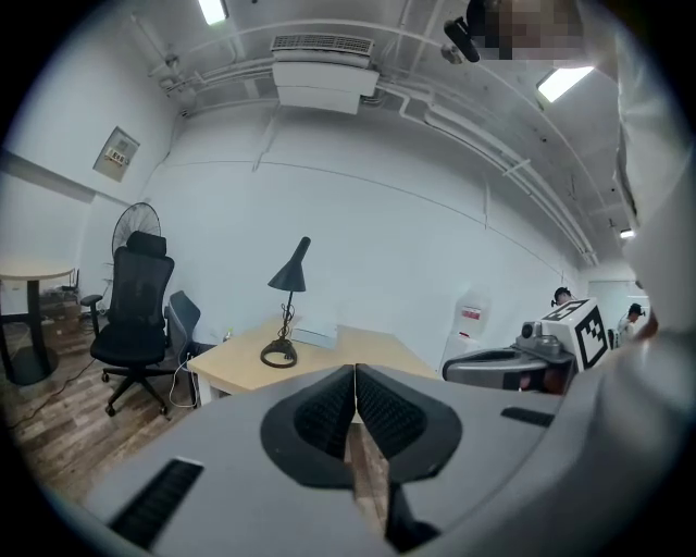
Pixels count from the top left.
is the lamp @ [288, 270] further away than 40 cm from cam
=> yes
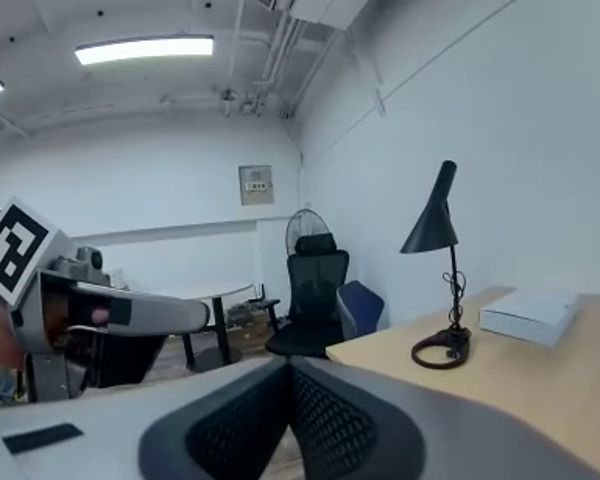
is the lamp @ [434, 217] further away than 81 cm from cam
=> no
